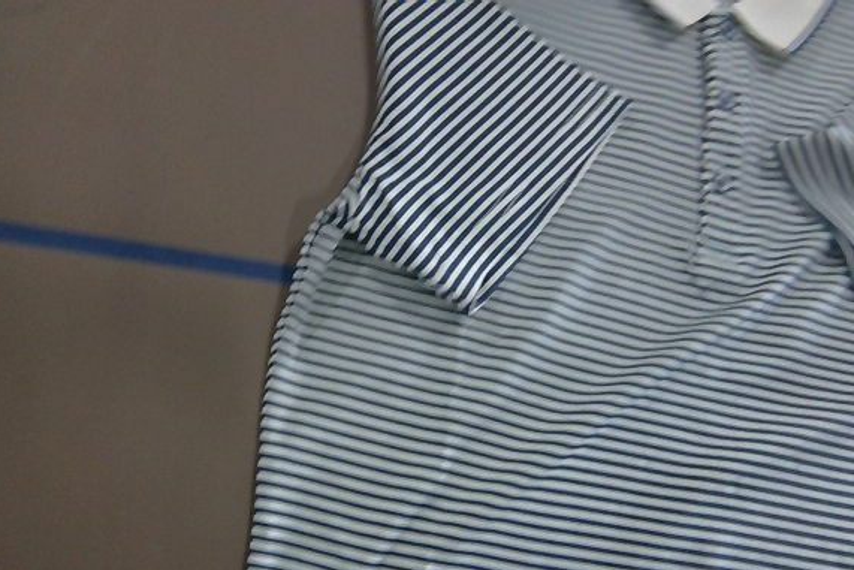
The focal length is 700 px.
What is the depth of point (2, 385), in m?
0.30
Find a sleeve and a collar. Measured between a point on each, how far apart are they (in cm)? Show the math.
Sleeve: pixel (489, 126), depth ≈ 36.5 cm
Collar: pixel (779, 23), depth ≈ 40.7 cm
Offset in the image plane ≈ 19.4 cm
Depth offset = 40.7 − 36.5 = 4.2 cm
Straight-line distance = √(offset in the image plane² + depth offset²) = √(19.4² + 4.2²) = 19.8 cm
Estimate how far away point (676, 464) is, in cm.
35.3
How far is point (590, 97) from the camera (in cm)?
37.7
